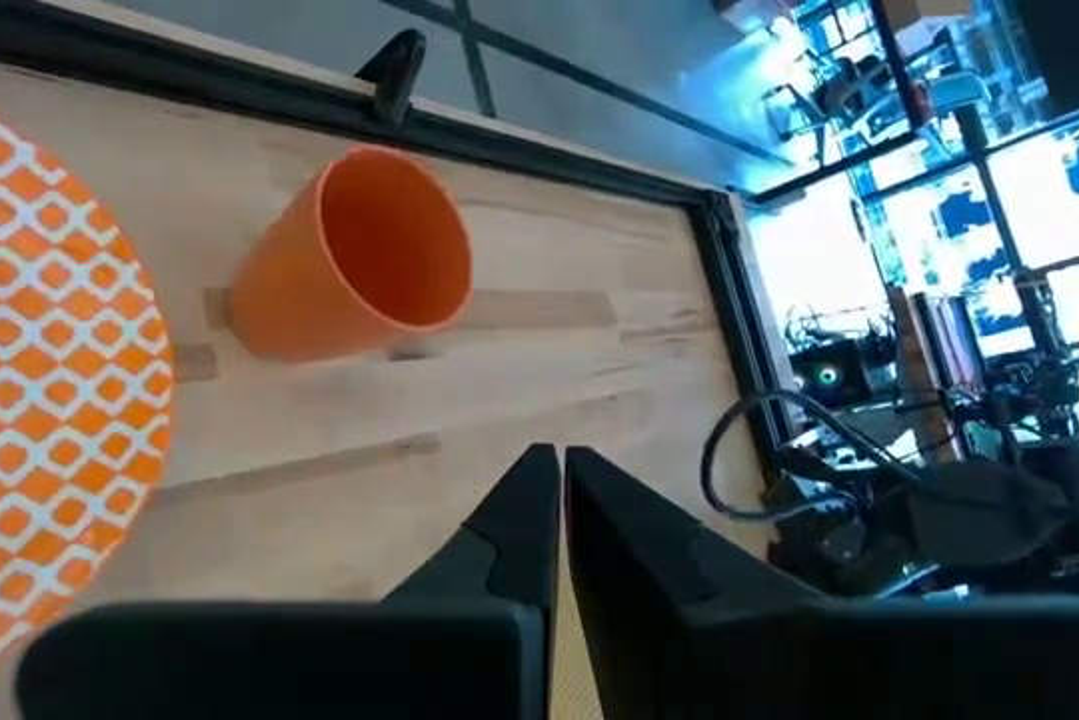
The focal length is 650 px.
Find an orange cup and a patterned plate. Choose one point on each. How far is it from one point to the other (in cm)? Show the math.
Orange cup: pixel (326, 277), depth ≈ 23.6 cm
Patterned plate: pixel (18, 371), depth ≈ 23.4 cm
Difference in the image plane ≈ 11.7 cm
Depth difference = 23.6 - 23.4 = 0.2 cm
Straight-line distance = sqrt(difference in the image plane^2 + depth difference^2) = sqrt(11.7^2 + 0.2^2) = 11.7 cm
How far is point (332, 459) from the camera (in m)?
0.326
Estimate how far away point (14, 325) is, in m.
0.236
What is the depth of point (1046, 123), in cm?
311.0
